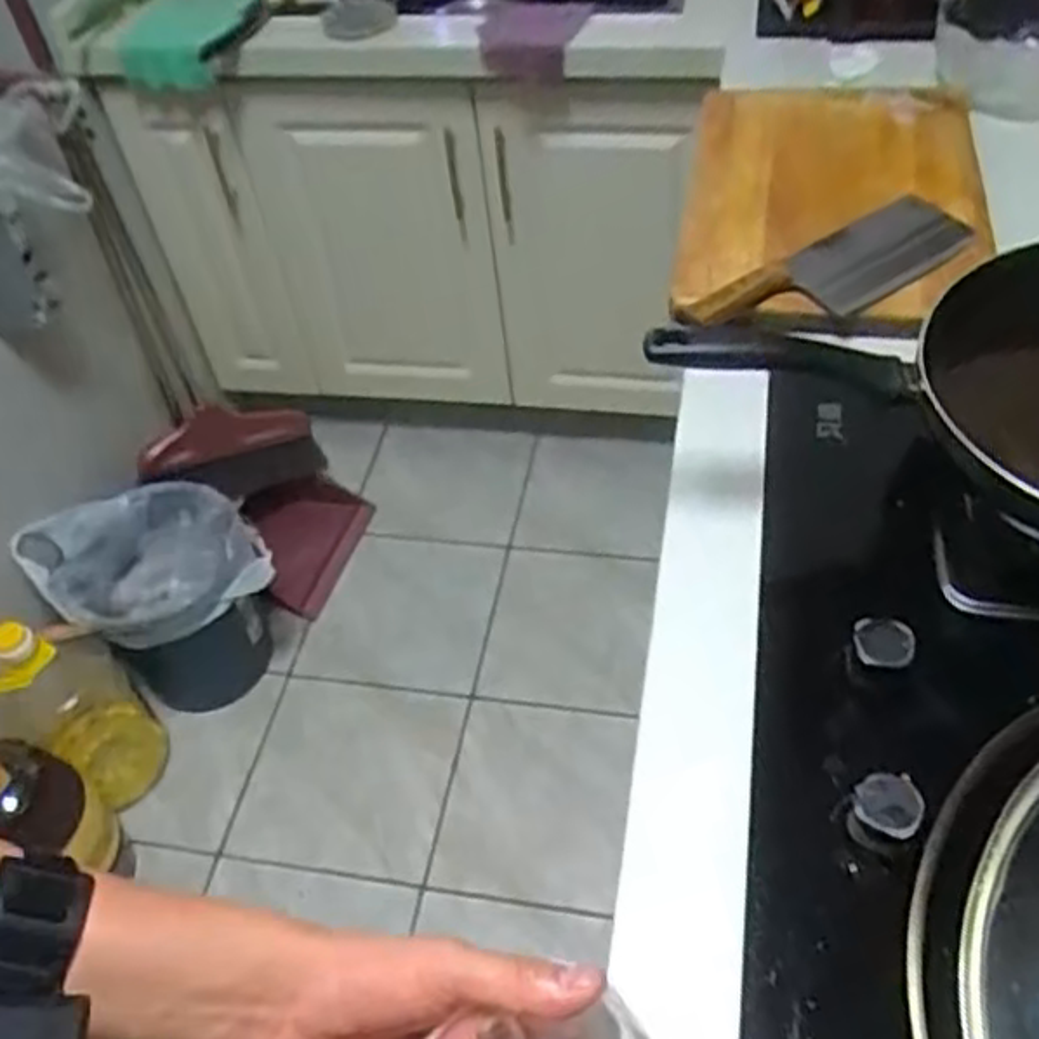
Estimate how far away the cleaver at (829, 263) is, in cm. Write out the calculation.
Edge pixels: (690, 324), (934, 204)
Physical size ~ 24.2 cm
Size in pixels = sqrt((934 - 690)**2 + (324 - 204)**2) = 272 px
Focal length ~ 1040 px
Distance = focal length * physical size / size in pixels = 1040 * 24.2 / 272 = 92.5 cm
